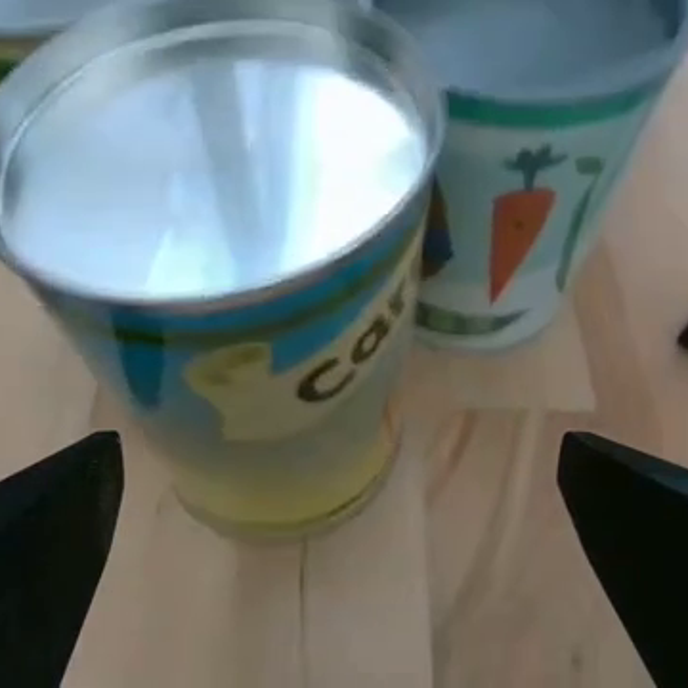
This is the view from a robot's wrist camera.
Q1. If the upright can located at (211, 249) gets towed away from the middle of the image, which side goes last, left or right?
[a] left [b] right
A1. b

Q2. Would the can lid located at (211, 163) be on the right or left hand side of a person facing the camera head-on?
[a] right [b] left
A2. a

